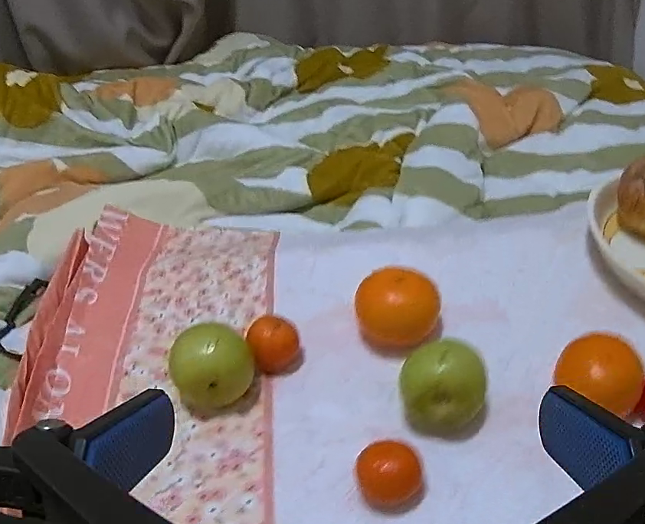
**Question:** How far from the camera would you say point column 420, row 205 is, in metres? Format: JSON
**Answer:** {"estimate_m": 0.764}

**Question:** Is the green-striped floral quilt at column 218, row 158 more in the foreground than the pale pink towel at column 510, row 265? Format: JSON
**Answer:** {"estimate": false}

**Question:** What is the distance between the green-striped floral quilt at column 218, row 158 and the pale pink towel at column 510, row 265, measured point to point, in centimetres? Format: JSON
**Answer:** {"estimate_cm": 67.6}

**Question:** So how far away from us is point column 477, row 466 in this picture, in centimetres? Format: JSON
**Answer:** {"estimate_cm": 31.3}

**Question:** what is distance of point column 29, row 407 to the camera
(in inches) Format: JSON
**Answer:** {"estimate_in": 13.7}

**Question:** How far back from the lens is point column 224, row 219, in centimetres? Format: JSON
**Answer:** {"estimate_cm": 84.6}

